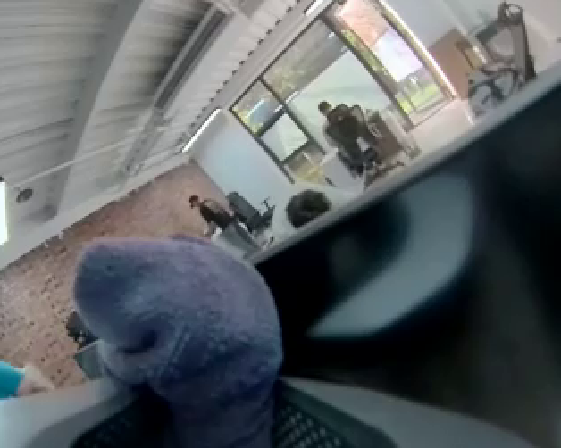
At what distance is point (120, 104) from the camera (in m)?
2.67

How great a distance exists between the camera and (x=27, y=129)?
1657mm

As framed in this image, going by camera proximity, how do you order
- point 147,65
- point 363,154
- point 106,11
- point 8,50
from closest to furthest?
point 8,50, point 106,11, point 147,65, point 363,154

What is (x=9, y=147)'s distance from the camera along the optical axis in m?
1.59

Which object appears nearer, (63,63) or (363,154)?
(63,63)

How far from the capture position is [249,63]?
460.7cm

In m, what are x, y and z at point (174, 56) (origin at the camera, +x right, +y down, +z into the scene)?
(-1.162, -2.034, 2.757)

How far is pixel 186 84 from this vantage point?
9.678ft

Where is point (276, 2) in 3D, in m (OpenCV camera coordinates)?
(0.098, -3.306, 3.482)

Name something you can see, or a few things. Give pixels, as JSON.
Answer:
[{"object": "cloth", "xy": [186, 368]}]

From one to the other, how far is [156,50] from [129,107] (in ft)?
2.79

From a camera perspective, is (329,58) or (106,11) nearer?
(106,11)

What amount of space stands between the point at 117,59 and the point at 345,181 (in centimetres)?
335.9

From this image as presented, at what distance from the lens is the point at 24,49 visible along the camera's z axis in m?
1.10

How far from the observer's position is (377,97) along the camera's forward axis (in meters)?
4.67

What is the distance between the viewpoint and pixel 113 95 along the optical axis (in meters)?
2.41

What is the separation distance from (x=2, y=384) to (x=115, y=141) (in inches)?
131.27

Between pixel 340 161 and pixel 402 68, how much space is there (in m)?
2.24
